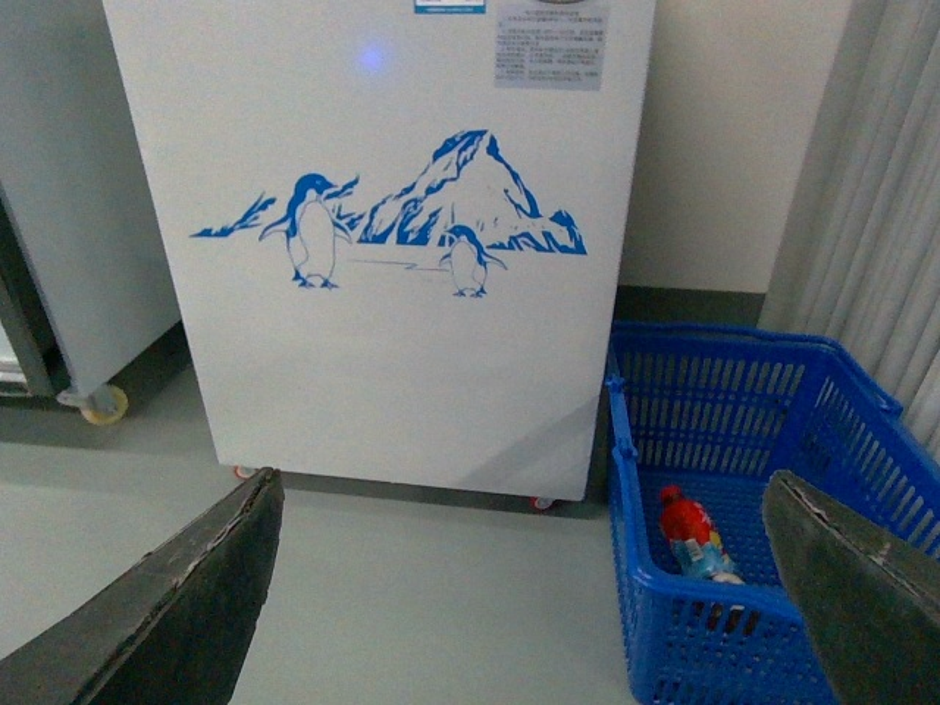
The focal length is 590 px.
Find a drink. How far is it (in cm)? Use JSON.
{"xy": [688, 532], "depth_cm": 75.0}
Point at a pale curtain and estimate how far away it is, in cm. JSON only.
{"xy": [880, 221], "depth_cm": 76.8}
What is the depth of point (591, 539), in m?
0.810
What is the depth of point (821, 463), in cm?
79.3
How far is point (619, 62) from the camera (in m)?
0.518
